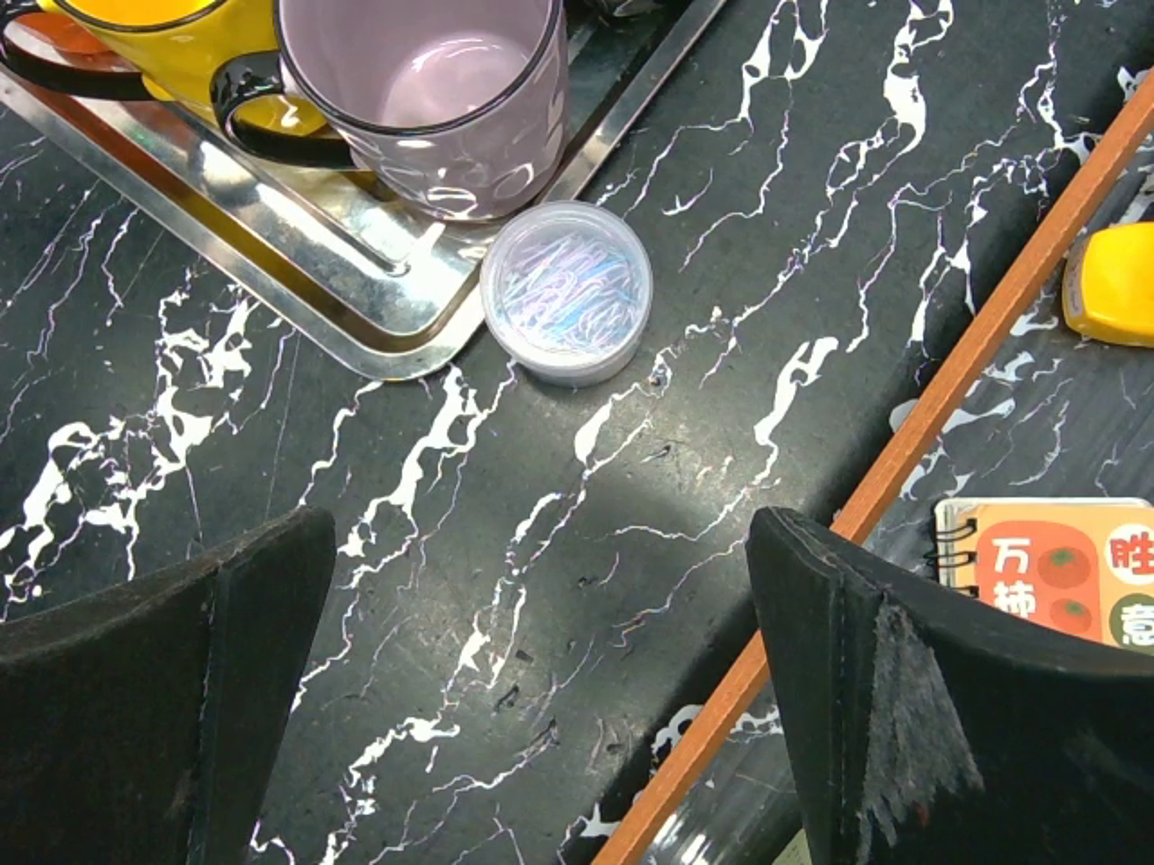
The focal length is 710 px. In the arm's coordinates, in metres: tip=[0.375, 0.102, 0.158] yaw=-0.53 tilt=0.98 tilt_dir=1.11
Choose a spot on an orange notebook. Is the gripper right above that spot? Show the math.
Orange notebook: pixel (1059, 563)
Where the gripper would land: (581, 514)
Gap right in the image: about 0.178 m
Gap up in the image: about -0.017 m
Image right, in the arm's axes = (cos(yaw), sin(yaw)) = (cos(-0.53), sin(-0.53)) = (0.863, -0.506)
Image up, in the arm's axes = (-sin(yaw), cos(yaw)) = (0.506, 0.863)
Move = gap right * image right + gap up * image up = 0.178 * (0.863, -0.506) + (-0.017) * (0.506, 0.863) = (0.145, -0.105) m
Goal = tip + move = (0.375, 0.102) + (0.145, -0.105) = (0.520, -0.003) m
Distance to move = sqrt(0.145^2 + (-0.105)^2) = 0.179 m
Lined up (within 0.02 m)? 0.179 >= 0.02, so no
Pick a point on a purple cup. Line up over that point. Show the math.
Purple cup: pixel (442, 94)
Where the gripper would land: (581, 514)
Gap right in the image: about -0.056 m
Gap up in the image: about 0.173 m
Image right, in the arm's axes = (cos(yaw), sin(yaw)) = (cos(-0.53), sin(-0.53)) = (0.863, -0.506)
Image up, in the arm's axes = (-sin(yaw), cos(yaw)) = (0.506, 0.863)
Move = gap right * image right + gap up * image up = -0.056 * (0.863, -0.506) + 0.173 * (0.506, 0.863) = (0.039, 0.178) m
Goal = tip + move = (0.375, 0.102) + (0.039, 0.178) = (0.414, 0.280) m
Distance to move = sqrt(0.039^2 + 0.178^2) = 0.182 m
Lined up before moving (within 0.02 m)? 0.182 >= 0.02, so no
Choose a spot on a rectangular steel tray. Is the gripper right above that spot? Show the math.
Rectangular steel tray: pixel (374, 278)
Where the gripper would land: (581, 514)
Gap right in the image: about -0.088 m
Gap up in the image: about 0.100 m
Image right, in the arm's axes = (cos(yaw), sin(yaw)) = (cos(-0.53), sin(-0.53)) = (0.863, -0.506)
Image up, in the arm's axes = (-sin(yaw), cos(yaw)) = (0.506, 0.863)
Move = gap right * image right + gap up * image up = -0.088 * (0.863, -0.506) + 0.100 * (0.506, 0.863) = (-0.025, 0.131) m
Goal = tip + move = (0.375, 0.102) + (-0.025, 0.131) = (0.350, 0.233) m
Distance to move = sqrt((-0.025)^2 + 0.131^2) = 0.133 m
Lined up (within 0.02 m)? 0.133 >= 0.02, so no
